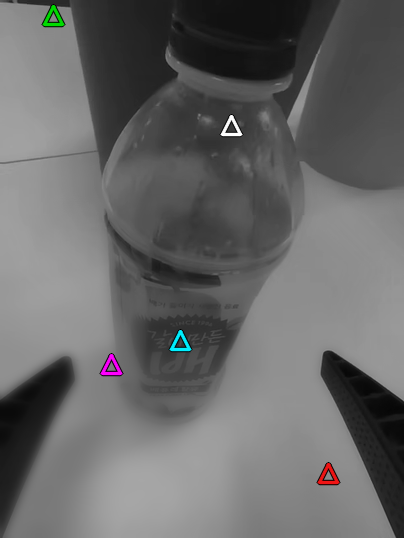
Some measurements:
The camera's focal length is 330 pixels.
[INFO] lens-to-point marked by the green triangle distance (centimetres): 70.2
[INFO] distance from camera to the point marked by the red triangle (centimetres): 19.3
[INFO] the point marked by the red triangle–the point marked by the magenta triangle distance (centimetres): 14.9
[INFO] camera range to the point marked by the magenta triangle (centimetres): 22.0
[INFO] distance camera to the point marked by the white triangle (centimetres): 8.1
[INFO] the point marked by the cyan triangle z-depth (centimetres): 12.8
